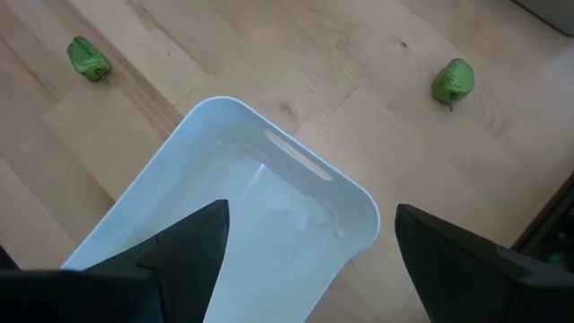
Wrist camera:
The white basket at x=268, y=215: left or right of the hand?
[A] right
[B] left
[B]
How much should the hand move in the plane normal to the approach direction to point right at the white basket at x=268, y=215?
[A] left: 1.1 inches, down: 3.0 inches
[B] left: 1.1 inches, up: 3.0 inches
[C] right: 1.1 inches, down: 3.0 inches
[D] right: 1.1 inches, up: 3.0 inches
[A]
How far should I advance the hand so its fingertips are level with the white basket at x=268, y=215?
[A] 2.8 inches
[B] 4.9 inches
[B]
